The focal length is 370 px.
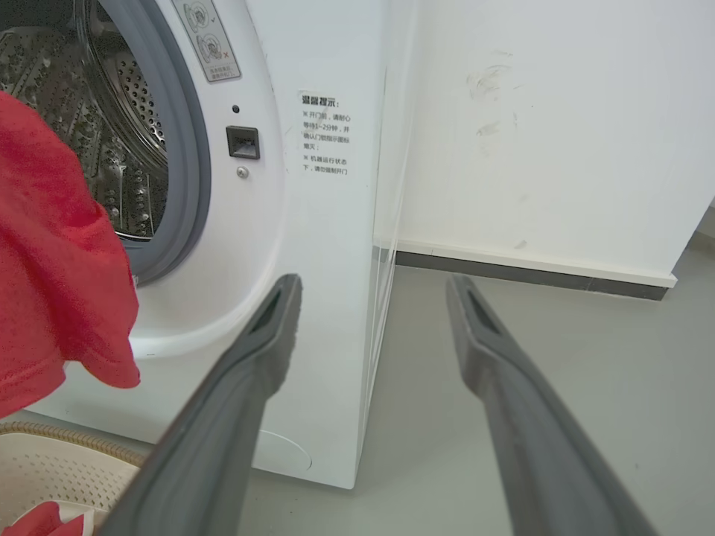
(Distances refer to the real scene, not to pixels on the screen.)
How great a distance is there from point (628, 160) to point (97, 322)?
3.017 feet

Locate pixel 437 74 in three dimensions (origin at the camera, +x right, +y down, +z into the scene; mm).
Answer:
(160, -388, 724)

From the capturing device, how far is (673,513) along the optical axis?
0.488 m

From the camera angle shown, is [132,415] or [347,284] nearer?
[347,284]

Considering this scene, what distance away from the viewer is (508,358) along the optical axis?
80mm

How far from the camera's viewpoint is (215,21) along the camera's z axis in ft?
0.723

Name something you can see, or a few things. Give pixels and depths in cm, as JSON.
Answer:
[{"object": "white wall", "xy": [526, 135], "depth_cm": 74.8}]

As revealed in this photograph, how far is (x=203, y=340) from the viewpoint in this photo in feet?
1.213

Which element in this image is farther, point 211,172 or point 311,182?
point 211,172

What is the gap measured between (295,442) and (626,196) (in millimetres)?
823

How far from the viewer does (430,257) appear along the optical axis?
3.119 feet

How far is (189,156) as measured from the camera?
273mm

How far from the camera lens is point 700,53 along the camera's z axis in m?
0.611

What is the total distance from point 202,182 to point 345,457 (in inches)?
14.02

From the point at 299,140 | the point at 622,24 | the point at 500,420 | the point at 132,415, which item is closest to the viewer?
the point at 500,420

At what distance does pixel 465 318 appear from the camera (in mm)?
92

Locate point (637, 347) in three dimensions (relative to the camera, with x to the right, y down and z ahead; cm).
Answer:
(59.7, 16.9, 75.3)

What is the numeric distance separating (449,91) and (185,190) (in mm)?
627
